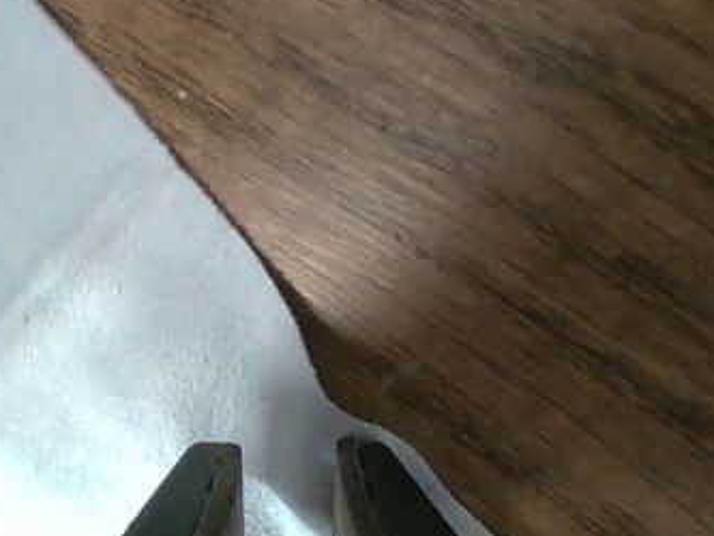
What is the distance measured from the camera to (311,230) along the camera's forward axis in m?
0.09

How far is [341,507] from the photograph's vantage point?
0.09 meters

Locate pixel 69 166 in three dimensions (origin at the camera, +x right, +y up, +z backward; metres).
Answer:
(-0.036, 0.013, -0.101)

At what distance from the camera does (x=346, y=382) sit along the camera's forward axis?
9.8cm

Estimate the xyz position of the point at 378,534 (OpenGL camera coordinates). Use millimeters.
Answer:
(2, -23, -76)

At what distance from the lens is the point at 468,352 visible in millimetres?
92

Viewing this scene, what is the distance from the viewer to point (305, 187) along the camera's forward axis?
9.2cm

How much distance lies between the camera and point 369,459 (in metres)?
0.09

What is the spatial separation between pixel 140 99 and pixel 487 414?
0.173 ft

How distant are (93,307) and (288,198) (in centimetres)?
3.1

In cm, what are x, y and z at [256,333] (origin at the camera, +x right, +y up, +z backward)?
(-1.2, -0.8, -9.9)

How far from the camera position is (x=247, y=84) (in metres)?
0.09

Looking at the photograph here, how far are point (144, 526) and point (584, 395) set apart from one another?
45mm

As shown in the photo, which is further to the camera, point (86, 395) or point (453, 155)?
point (86, 395)

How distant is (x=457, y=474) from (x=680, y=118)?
0.04 meters

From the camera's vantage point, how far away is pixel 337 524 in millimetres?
94

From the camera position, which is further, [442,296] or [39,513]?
[39,513]

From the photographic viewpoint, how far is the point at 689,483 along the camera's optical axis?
0.290 ft

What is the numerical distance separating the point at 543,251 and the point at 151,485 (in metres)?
0.06

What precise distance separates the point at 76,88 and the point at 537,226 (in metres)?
0.06

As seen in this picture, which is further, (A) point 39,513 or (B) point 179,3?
(A) point 39,513
